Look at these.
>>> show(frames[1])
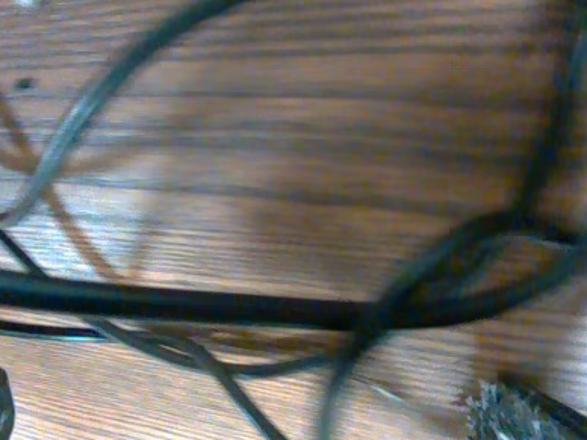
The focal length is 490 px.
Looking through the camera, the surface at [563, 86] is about 8.1 centimeters away.
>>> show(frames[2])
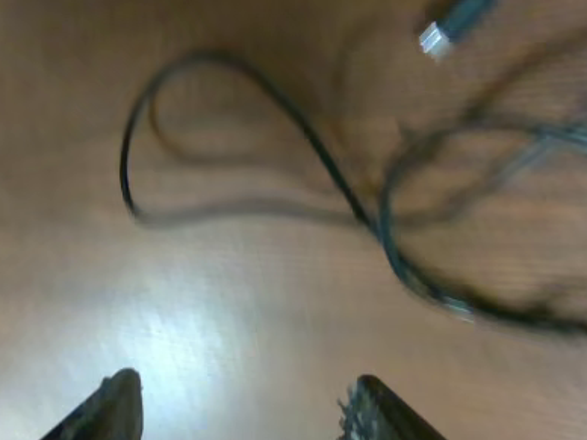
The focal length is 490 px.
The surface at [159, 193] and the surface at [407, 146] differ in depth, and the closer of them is the surface at [407, 146].
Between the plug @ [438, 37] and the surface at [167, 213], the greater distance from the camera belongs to the surface at [167, 213].
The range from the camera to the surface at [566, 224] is 15.6 centimeters.
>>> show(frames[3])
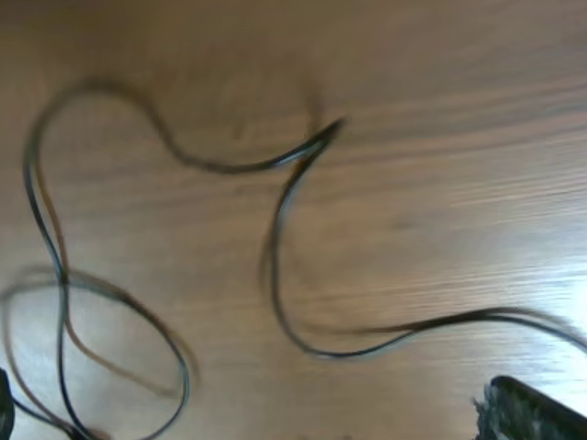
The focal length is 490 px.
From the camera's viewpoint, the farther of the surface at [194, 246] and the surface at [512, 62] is the surface at [194, 246].
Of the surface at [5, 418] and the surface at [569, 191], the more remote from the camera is the surface at [569, 191].
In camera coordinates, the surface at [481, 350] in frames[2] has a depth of 17.8 centimeters.
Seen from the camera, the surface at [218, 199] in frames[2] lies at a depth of 21.5 centimeters.
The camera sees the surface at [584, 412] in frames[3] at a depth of 28.7 centimeters.
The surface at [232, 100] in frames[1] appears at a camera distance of 9.8 centimeters.
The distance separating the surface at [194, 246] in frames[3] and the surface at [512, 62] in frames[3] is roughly 19.2 centimeters.
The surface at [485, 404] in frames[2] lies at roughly 18.2 centimeters from the camera.
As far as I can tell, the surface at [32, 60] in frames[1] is 11.0 centimeters from the camera.
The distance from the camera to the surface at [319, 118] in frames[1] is 9.4 centimeters.
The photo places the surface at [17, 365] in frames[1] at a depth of 14.5 centimeters.
